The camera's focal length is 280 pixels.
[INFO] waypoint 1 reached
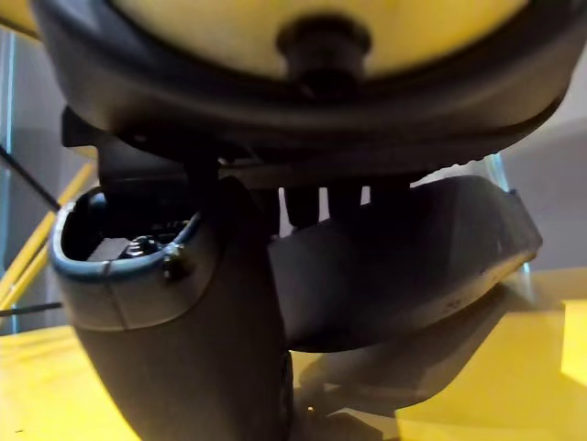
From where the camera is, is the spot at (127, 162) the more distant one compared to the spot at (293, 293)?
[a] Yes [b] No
[b]
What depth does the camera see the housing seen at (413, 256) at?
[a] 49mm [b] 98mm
[b]
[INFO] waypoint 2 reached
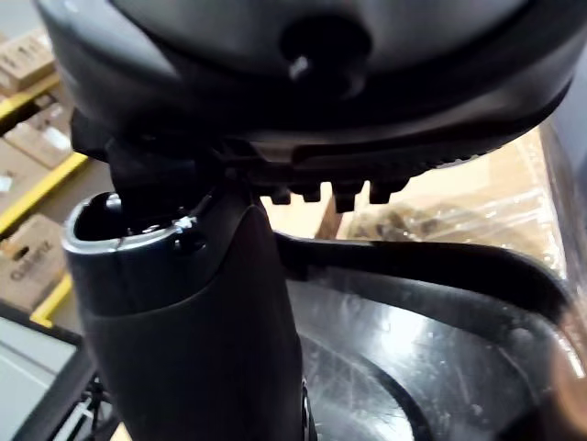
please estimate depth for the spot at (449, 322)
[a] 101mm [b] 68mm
[a]
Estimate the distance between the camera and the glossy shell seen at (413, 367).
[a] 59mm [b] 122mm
[b]
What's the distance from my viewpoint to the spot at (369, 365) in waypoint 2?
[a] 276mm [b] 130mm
[b]
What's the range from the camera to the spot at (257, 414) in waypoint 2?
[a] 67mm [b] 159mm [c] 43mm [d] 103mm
[a]
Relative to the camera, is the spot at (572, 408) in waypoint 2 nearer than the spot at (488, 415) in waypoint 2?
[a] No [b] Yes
[b]
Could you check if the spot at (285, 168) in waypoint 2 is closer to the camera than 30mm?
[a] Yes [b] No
[b]
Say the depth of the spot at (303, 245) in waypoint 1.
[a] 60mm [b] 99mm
[b]
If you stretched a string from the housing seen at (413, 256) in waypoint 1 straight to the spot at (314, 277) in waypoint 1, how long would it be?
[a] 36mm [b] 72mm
[a]
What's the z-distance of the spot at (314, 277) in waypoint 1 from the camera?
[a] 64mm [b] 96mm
[b]
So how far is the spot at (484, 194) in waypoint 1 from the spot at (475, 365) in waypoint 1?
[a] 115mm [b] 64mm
[b]
